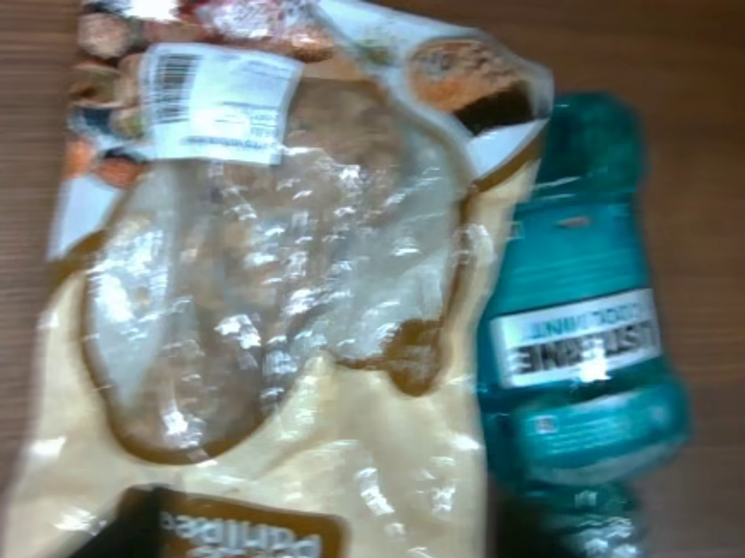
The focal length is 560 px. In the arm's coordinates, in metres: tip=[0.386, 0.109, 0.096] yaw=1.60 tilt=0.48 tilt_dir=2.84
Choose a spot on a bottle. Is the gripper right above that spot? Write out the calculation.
Bottle: at (582, 400)
Spot straight below the gripper: (280, 413)
Error right in the picture ≈ 0.094 m
Error up in the picture ≈ 0.008 m
Picture right, in the arm's axes = (cos(yaw), sin(yaw)) = (cos(1.60), sin(1.60)) = (-0.029, 1.000)
Picture up, in the arm's axes = (-sin(yaw), cos(yaw)) = (-1.000, -0.029)
Move = error right * picture right + error up * picture up = 0.094 * (-0.029, 1.000) + 0.008 * (-1.000, -0.029) = (-0.011, 0.094) m
New position = tip + move = (0.386, 0.109) + (-0.011, 0.094) = (0.375, 0.203) m
Distance to move = sqrt((-0.011)^2 + 0.094^2) = 0.095 m
Lined up (within 0.02 m)? 0.095 >= 0.02, so no
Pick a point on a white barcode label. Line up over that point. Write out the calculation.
White barcode label: at (220, 88)
Spot straight below the gripper: (280, 413)
Error right in the picture ≈ -0.022 m
Error up in the picture ≈ 0.111 m
Picture right, in the arm's axes = (cos(yaw), sin(yaw)) = (cos(1.60), sin(1.60)) = (-0.029, 1.000)
Picture up, in the arm's axes = (-sin(yaw), cos(yaw)) = (-1.000, -0.029)
Move = error right * picture right + error up * picture up = -0.022 * (-0.029, 1.000) + 0.111 * (-1.000, -0.029) = (-0.110, -0.025) m
New position = tip + move = (0.386, 0.109) + (-0.110, -0.025) = (0.276, 0.084) m
Distance to move = sqrt((-0.110)^2 + (-0.025)^2) = 0.113 m
Lined up to begin with (within 0.02 m)? 0.113 >= 0.02, so no
